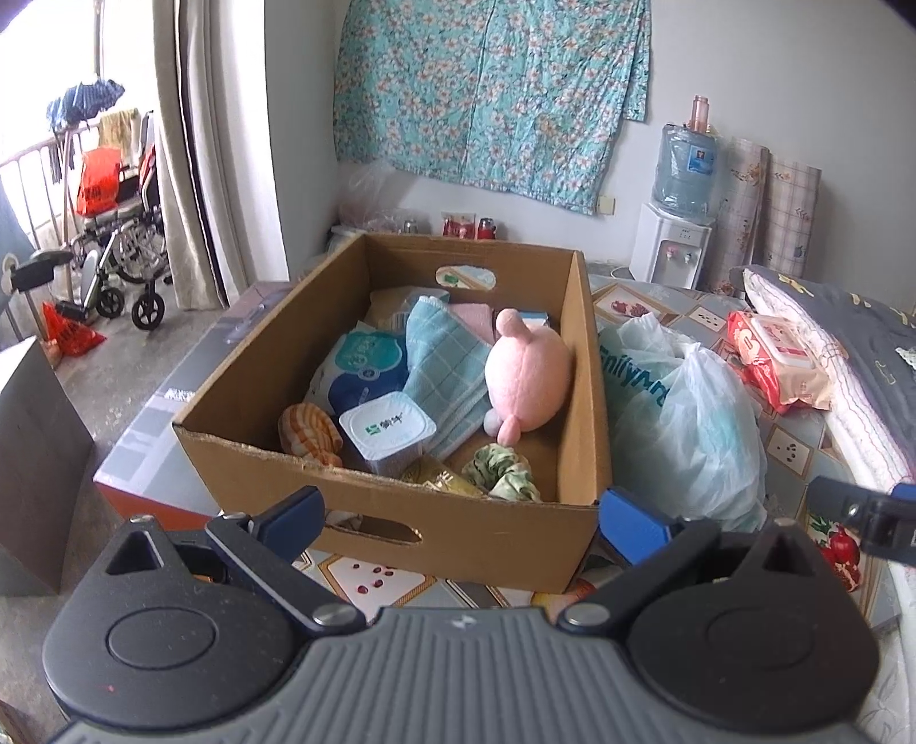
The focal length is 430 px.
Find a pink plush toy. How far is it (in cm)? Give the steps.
Pixel: (529, 365)
Endpoints: (485, 372), (566, 391)
Apparent span = sqrt((566 - 485)**2 + (391 - 372)**2) = 83 px
Actual span ~ 7.4 cm
Distance from the camera = focal length * actual span / apparent span = 430 * 7.4 / 83 = 38.3 cm
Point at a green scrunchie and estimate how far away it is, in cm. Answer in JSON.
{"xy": [497, 471], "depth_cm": 35.0}
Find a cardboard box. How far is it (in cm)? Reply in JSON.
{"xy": [488, 541], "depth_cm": 25.1}
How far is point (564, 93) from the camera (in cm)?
147.6
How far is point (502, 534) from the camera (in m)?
0.24
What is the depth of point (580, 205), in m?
1.78
